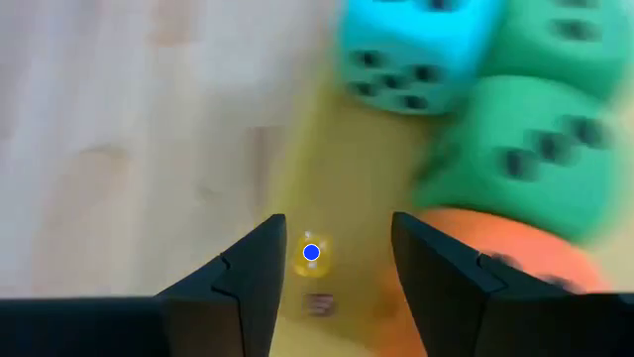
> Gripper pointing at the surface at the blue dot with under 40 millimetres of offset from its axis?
No.
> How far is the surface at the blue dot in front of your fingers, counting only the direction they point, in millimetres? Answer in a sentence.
Only counting the approach direction, the surface at the blue dot is forward of the fingertip plane by 84 millimetres.
